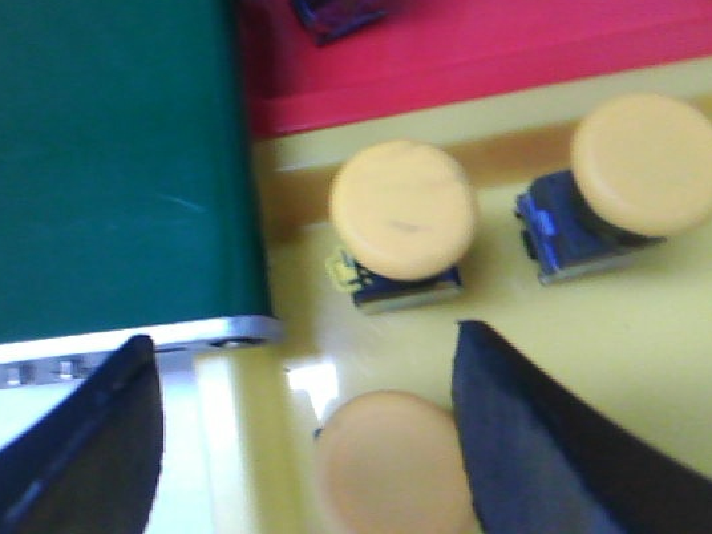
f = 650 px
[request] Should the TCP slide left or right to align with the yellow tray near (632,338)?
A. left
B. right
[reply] B.
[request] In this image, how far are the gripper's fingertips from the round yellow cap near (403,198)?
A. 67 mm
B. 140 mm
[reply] A.
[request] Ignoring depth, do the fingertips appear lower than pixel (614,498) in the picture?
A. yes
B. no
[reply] B.
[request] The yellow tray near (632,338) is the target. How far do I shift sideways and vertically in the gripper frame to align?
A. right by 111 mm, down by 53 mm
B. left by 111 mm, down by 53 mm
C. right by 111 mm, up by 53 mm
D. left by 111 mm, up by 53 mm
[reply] A.
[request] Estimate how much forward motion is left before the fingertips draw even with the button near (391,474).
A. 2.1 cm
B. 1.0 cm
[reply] A.
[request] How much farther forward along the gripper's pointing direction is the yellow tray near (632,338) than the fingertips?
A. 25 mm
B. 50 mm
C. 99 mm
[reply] C.
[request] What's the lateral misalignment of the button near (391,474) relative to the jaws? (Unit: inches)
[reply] Right by 0.7 in.
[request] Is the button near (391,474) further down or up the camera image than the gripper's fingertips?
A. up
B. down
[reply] B.
